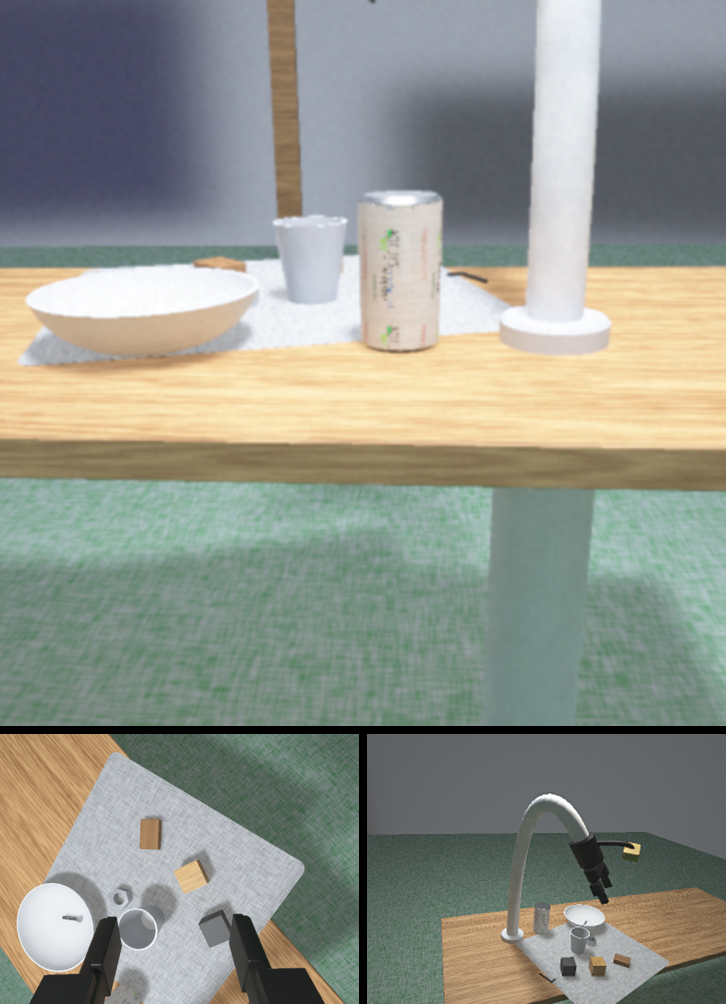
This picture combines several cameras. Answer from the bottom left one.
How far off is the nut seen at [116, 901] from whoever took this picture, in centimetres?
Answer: The depth is 49.0 cm.
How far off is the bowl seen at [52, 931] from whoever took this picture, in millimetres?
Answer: Around 535 mm.
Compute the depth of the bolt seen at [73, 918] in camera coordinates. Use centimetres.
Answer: 51.1 cm.
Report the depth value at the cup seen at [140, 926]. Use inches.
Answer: I'd estimate 18.6 in.
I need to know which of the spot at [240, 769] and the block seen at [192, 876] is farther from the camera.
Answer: Probably the spot at [240, 769].
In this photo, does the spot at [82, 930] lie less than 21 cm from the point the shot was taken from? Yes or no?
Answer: no
